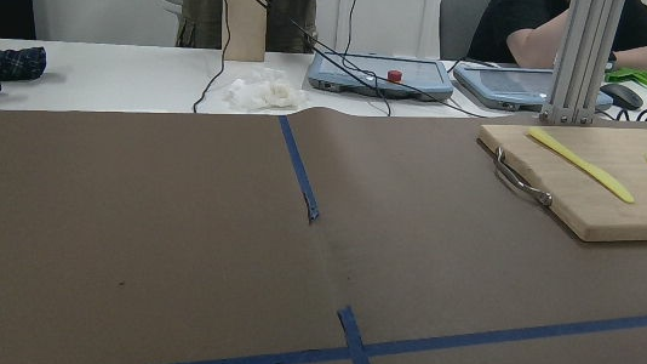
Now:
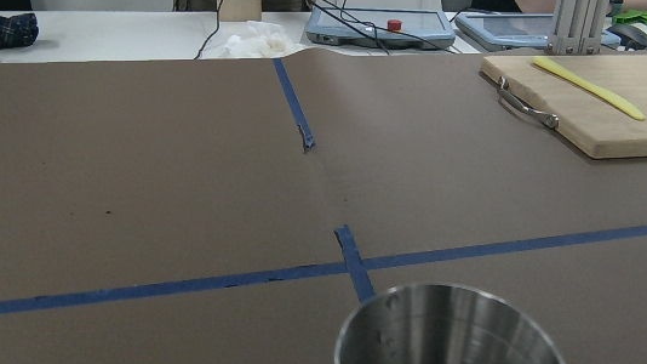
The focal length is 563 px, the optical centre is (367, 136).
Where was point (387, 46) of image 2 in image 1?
[386, 96]
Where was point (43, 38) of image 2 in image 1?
[49, 70]
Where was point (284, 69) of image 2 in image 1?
[290, 129]
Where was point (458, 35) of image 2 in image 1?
[456, 87]
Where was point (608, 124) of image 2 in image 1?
[599, 206]
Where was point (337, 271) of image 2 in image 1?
[340, 357]
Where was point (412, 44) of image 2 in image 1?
[411, 95]
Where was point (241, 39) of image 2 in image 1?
[245, 83]
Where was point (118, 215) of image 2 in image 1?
[131, 287]
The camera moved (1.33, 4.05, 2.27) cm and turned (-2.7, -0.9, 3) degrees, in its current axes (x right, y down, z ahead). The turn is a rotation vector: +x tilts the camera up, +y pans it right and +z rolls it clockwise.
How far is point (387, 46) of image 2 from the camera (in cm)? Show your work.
In image 1: (386, 96)
Lens distortion: small
With the camera's turn undone = (386, 96) rotated by (2.7, 0.9, -3) degrees = (392, 68)
Parallax in y = 68 - 46 = 22 px
Pixels from centre = 68 - 136 = -68 px
Depth = (focal length * move down - pixels from centre * move ahead) / parallax = (563 * 4.05 - (-68) * 2.27) / 22 = (2280.15 - (-154.36)) / 22 = 2434.51 / 22 = 110.7 cm
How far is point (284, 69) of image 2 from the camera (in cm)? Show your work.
In image 1: (290, 129)
Lens distortion: small
With the camera's turn undone = (290, 129) rotated by (2.7, 0.9, -3) degrees = (298, 106)
Parallax in y = 106 - 69 = 37 px
Pixels from centre = 106 - 136 = -30 px
Depth = (focal length * move down - pixels from centre * move ahead) / parallax = (563 * 4.05 - (-30) * 2.27) / 37 = (2280.15 - (-68.1)) / 37 = 2348.25 / 37 = 63.5 cm
